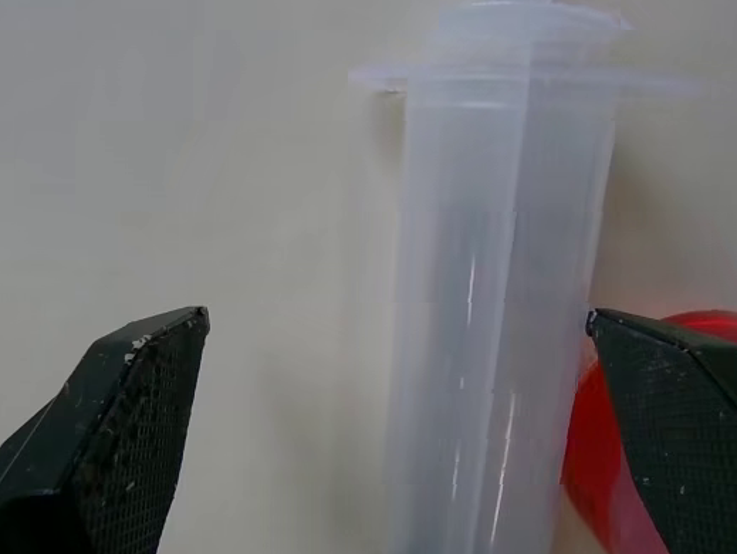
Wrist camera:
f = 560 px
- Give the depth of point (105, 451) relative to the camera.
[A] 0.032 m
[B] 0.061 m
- B
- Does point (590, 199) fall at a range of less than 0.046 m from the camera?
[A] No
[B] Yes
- A
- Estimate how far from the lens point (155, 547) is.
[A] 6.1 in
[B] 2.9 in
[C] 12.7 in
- B
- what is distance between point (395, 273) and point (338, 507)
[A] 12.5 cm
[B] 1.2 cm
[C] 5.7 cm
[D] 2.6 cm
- C
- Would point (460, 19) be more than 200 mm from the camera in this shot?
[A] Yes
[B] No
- B
